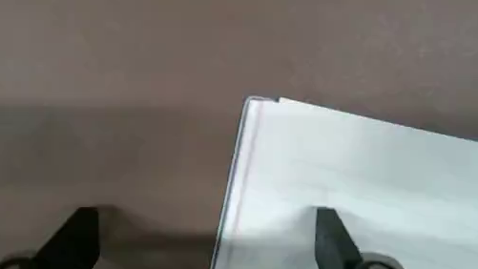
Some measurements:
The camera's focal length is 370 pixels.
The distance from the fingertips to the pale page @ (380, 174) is 7.1 cm.
